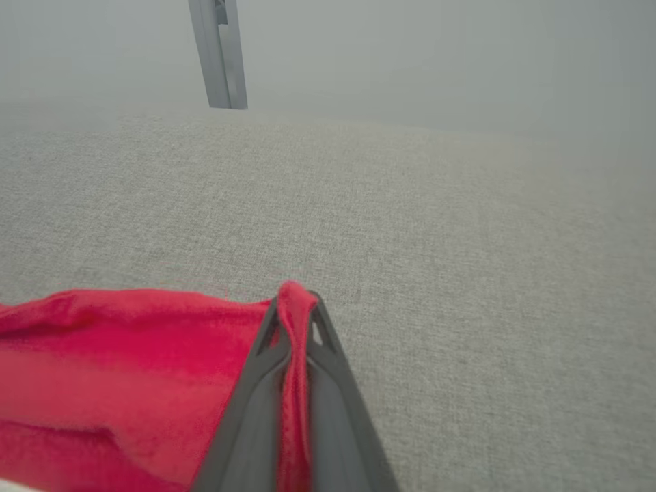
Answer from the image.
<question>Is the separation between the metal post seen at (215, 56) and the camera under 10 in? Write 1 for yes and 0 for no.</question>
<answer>0</answer>
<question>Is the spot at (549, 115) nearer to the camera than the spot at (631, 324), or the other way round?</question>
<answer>spot at (631, 324)</answer>
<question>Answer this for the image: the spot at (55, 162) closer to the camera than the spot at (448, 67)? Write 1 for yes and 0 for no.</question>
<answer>1</answer>
